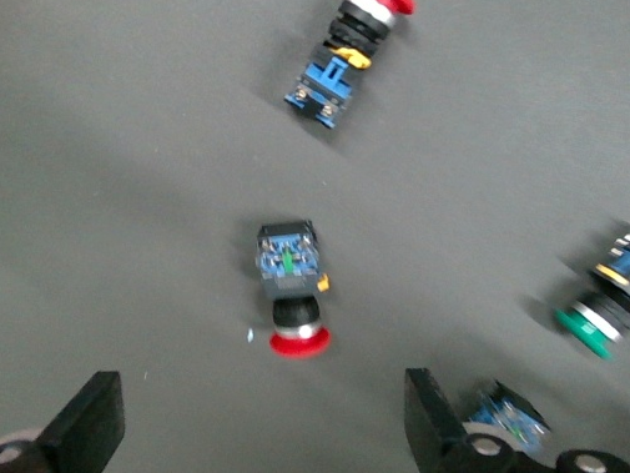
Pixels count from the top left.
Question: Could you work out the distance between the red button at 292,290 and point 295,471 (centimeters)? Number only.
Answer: 16.3

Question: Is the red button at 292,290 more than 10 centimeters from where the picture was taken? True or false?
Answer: true

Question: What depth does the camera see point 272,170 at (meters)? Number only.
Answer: 0.295

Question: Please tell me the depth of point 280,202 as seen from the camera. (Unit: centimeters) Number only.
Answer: 30.2

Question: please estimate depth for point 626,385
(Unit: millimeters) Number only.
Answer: 347

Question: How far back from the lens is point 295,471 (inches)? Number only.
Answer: 14.4

